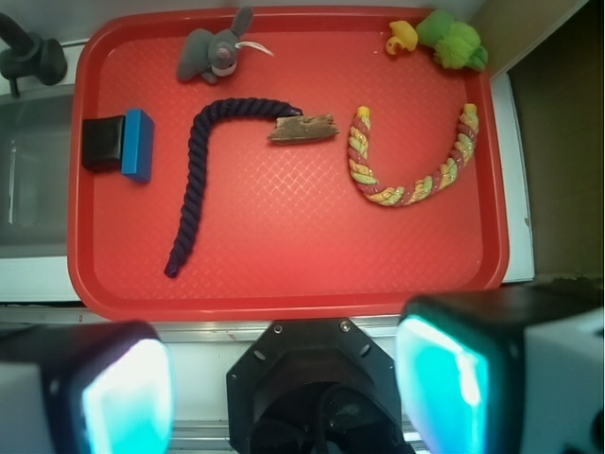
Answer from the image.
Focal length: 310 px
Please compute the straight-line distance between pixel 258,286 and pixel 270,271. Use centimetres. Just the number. 1.7
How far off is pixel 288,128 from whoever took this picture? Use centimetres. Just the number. 29.2
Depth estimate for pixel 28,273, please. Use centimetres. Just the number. 28.8
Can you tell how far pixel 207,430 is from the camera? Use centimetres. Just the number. 28.2
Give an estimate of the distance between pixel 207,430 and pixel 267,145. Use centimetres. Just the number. 27.7
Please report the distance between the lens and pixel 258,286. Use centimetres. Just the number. 29.3
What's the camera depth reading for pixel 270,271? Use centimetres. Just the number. 29.5
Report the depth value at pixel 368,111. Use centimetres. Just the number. 30.5
